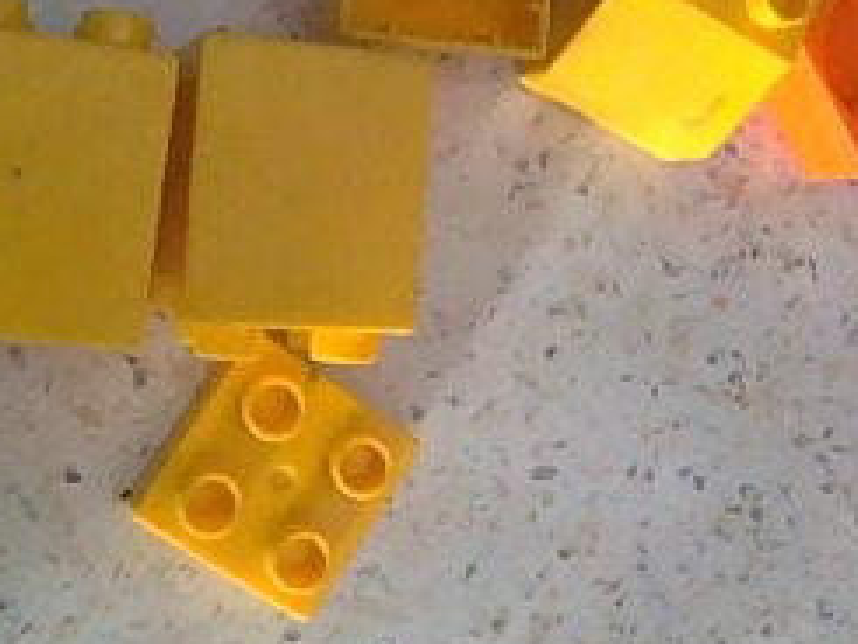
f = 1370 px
Which way across the photo must the yellow brick at (x=271, y=481) be dragged so that it reaches the yellow lego at (x=684, y=15)? Answer right or left. Answer: right
Do you think the yellow brick at (x=271, y=481) is narrow enough for the gripper fingers if they open to 1 cm? Answer: no
Using the yellow brick at (x=271, y=481) as the origin, is the yellow lego at (x=684, y=15) up or down along the image's vertical axis? Answer: up
